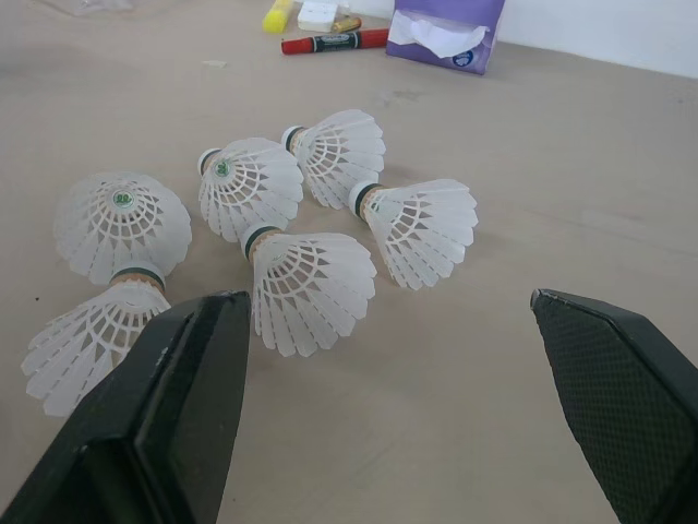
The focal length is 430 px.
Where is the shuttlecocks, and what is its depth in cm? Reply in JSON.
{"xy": [311, 287], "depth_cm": 19.7}
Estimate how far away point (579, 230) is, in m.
0.28
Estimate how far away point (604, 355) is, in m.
0.07
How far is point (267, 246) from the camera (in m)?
0.21
